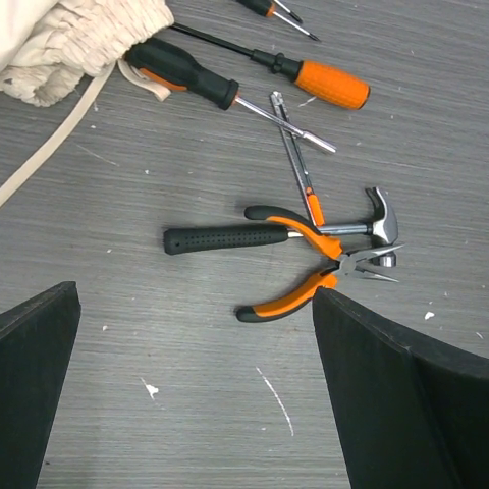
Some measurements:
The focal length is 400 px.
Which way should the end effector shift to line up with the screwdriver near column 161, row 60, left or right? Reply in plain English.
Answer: Compared with the jaws, the screwdriver near column 161, row 60 is off to the left.
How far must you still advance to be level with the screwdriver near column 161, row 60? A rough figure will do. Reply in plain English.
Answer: The axial distance from the jaws to the screwdriver near column 161, row 60 is 22cm.
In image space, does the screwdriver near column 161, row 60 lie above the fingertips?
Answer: Yes.
